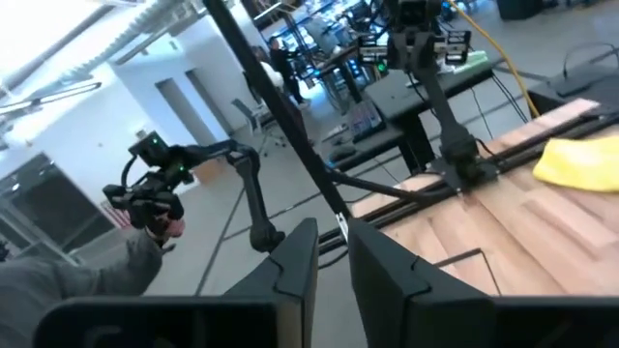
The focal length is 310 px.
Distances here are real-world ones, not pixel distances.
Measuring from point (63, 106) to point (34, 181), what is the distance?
44.76 inches

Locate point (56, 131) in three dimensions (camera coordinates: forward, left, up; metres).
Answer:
(4.530, 3.673, 0.640)

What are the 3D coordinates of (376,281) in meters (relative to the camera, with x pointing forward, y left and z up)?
(0.077, -0.017, -0.026)

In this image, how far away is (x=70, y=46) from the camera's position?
4154 mm

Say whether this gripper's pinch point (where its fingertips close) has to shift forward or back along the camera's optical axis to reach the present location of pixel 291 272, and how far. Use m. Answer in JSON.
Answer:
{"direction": "back", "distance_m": 0.041}

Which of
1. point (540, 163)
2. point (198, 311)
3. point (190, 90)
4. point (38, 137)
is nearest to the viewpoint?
point (198, 311)

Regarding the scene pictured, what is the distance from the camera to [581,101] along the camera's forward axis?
922mm

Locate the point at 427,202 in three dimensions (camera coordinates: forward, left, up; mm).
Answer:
(903, -339, -76)

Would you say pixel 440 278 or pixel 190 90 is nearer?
pixel 440 278

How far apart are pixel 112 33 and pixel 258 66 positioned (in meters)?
4.673

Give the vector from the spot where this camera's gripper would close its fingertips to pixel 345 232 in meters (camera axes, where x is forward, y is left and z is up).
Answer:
(0.798, -0.095, -0.144)

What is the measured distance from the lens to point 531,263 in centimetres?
60.3

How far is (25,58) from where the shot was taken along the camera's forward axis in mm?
3865

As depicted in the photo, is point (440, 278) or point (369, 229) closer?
point (440, 278)

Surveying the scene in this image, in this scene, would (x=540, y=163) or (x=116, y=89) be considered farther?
(x=116, y=89)

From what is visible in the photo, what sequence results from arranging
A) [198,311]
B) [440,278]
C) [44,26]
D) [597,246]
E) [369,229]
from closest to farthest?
[198,311]
[440,278]
[369,229]
[597,246]
[44,26]

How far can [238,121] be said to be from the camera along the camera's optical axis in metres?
5.967

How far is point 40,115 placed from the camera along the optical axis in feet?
14.548

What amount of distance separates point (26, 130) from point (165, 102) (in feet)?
6.222

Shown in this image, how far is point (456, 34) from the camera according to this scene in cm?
53.9

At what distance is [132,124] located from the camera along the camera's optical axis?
4.993m

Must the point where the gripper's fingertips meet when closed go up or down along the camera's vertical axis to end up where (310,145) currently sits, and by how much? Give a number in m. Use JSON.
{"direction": "up", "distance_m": 0.098}

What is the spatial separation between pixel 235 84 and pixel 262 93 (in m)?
5.446

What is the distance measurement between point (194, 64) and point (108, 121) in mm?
1781

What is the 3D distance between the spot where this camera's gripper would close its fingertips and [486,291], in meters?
0.627

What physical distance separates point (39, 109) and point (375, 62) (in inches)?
218.99

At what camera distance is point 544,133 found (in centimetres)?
88.6
